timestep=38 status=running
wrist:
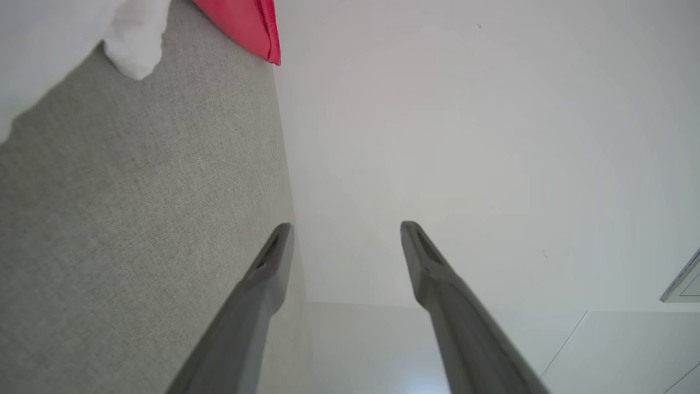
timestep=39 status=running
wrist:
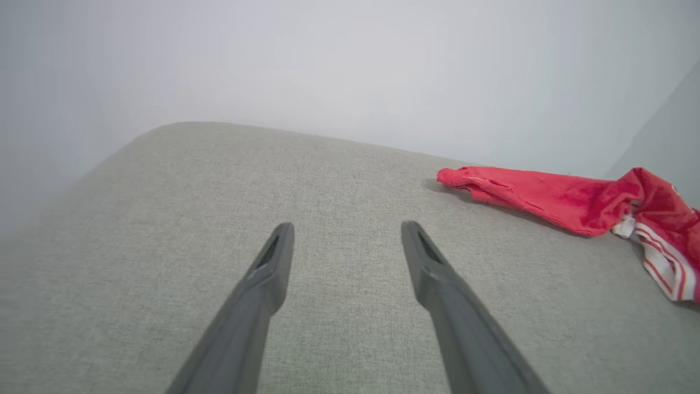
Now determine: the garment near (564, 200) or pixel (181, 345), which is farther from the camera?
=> garment near (564, 200)
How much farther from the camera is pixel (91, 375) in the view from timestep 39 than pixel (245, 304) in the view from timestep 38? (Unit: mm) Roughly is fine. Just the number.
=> 80
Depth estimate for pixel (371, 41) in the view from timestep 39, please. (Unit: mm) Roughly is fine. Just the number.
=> 497
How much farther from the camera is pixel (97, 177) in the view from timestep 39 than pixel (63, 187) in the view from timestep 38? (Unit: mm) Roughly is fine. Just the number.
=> 196
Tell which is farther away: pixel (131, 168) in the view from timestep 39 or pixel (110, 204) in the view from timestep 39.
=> pixel (131, 168) in the view from timestep 39
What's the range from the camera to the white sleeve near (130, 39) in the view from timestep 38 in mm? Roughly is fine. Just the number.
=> 123
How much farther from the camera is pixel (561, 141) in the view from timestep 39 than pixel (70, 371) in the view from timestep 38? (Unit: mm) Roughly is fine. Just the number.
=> 527
